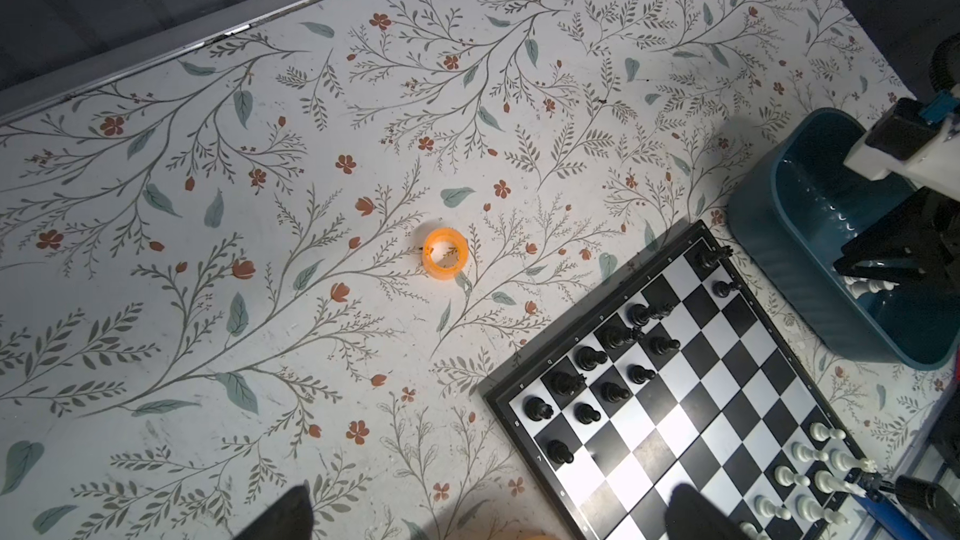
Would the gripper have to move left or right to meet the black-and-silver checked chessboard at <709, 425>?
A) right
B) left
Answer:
A
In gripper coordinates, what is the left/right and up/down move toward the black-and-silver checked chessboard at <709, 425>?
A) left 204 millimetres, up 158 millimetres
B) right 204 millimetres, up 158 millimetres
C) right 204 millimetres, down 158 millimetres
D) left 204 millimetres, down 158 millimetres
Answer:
C
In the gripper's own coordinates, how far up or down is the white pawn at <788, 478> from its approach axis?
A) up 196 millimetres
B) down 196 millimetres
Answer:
B
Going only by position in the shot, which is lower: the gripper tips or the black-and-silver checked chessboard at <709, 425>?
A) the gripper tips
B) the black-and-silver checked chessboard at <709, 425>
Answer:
A
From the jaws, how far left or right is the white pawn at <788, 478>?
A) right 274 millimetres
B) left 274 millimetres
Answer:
A
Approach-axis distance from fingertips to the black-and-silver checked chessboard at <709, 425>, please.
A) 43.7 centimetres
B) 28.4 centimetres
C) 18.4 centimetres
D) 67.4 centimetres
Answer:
C
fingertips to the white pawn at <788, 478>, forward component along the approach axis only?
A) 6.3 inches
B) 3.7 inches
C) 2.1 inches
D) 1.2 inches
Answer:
A
